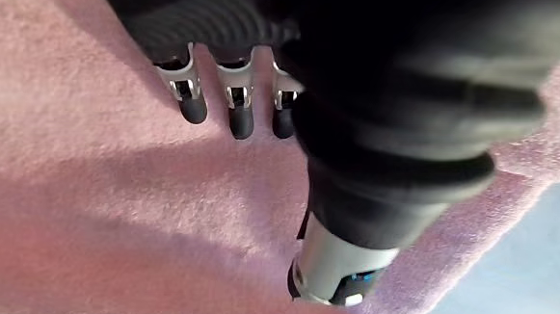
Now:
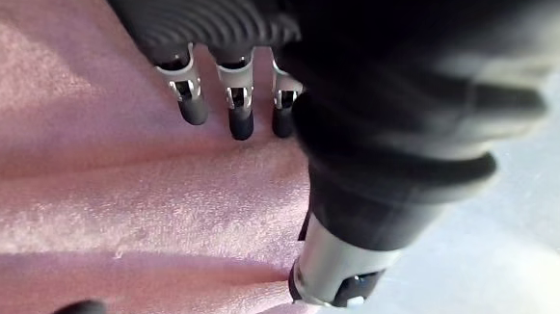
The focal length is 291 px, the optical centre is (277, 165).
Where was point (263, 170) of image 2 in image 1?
hidden
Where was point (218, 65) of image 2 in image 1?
on the gripper
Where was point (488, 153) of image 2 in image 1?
on the gripper
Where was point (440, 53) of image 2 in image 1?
on the gripper
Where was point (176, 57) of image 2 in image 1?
on the gripper
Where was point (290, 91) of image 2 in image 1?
on the gripper
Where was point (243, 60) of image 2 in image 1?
on the gripper
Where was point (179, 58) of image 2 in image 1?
on the gripper
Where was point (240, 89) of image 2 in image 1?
on the gripper
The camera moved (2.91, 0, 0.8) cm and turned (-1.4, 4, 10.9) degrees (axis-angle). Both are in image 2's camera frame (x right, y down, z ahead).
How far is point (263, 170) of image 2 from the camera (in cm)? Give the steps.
In image 1: hidden, so can't triangulate
Depth ≈ 18.1 cm
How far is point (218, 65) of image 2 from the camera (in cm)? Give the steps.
In image 1: it moves with the camera, so can't triangulate
Depth ≈ 13.6 cm
